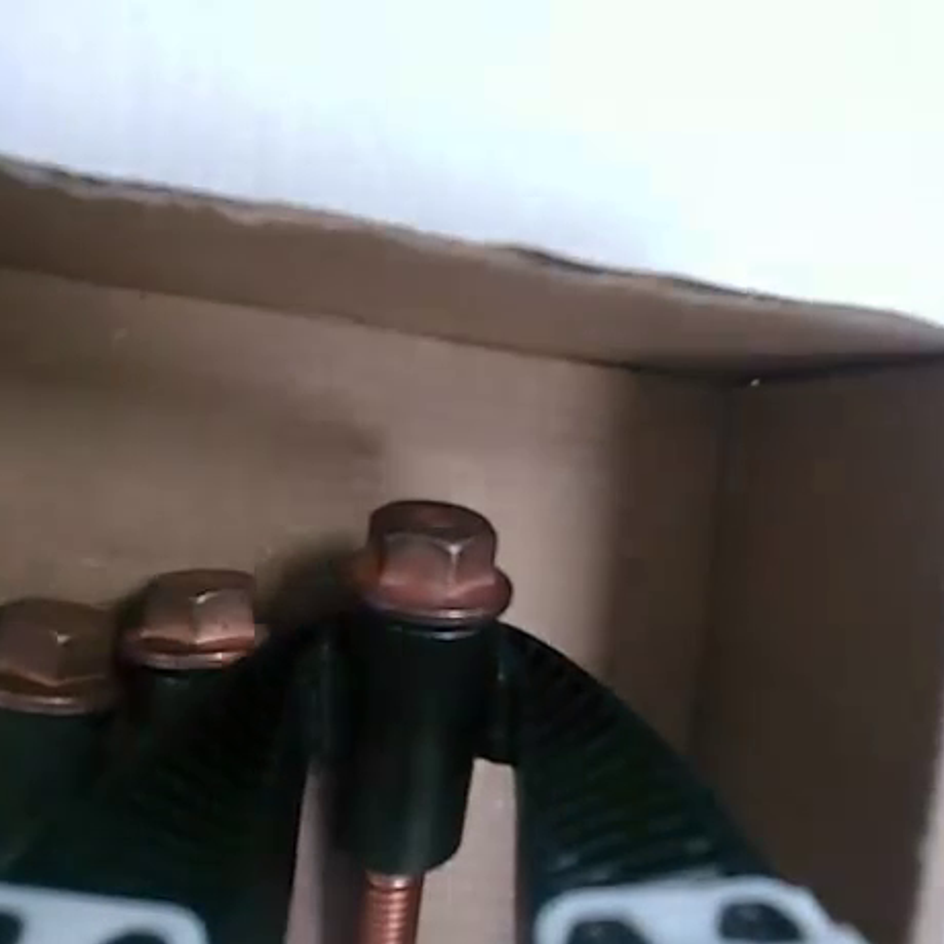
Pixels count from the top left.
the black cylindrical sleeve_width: 0.7 inches
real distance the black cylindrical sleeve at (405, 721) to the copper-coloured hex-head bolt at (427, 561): 0.8 inches
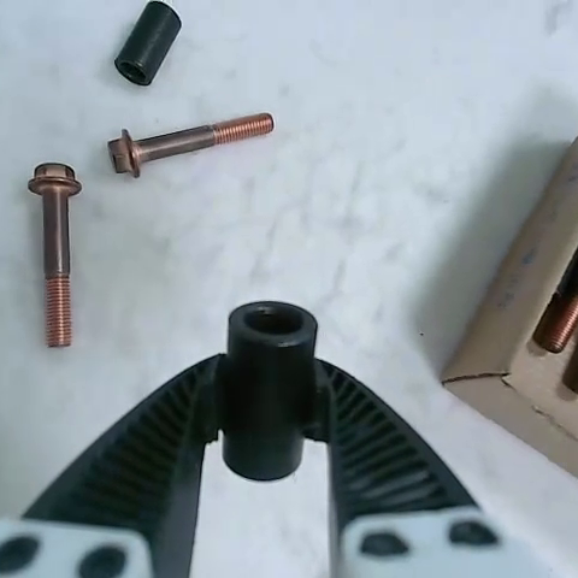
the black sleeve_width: 0.9 inches
